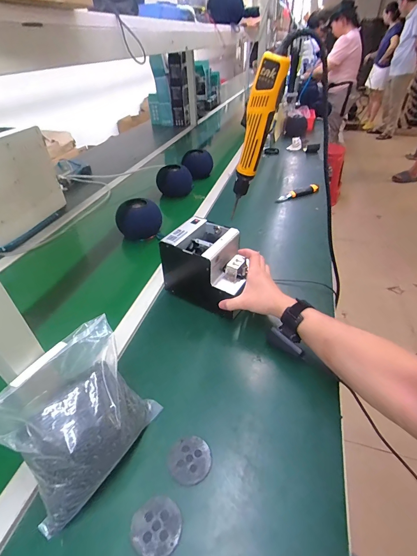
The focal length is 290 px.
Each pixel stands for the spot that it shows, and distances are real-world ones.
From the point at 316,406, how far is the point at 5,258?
859mm

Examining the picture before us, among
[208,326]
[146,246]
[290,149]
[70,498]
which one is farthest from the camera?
[290,149]

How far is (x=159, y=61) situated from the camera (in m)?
1.694

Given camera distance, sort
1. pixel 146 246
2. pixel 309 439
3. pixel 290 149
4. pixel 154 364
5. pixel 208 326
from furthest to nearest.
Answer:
1. pixel 290 149
2. pixel 146 246
3. pixel 208 326
4. pixel 154 364
5. pixel 309 439

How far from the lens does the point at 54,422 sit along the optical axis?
0.345m

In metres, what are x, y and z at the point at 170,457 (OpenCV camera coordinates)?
(-0.055, 0.260, 0.421)

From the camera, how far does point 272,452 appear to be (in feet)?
1.390

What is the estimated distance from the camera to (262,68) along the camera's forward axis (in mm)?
410

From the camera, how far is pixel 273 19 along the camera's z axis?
1.498 m

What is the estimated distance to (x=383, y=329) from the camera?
1466 millimetres

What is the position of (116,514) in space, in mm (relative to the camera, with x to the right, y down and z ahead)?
(-118, 304, 372)

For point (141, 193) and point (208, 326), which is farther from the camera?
point (141, 193)

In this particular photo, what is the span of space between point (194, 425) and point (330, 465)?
0.661ft

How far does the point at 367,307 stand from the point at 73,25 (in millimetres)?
1588

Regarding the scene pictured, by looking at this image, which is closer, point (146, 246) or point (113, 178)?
point (146, 246)

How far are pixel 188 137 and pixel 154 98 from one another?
1.034 feet

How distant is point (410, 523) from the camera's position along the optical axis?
839 millimetres

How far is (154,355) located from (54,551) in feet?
0.934

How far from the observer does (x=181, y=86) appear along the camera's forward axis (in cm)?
178.2

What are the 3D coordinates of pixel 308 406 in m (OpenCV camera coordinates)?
(0.160, 0.206, 0.466)

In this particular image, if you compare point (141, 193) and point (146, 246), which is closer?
point (146, 246)

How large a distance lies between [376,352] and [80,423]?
1.329 feet

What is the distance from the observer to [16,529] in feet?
1.193
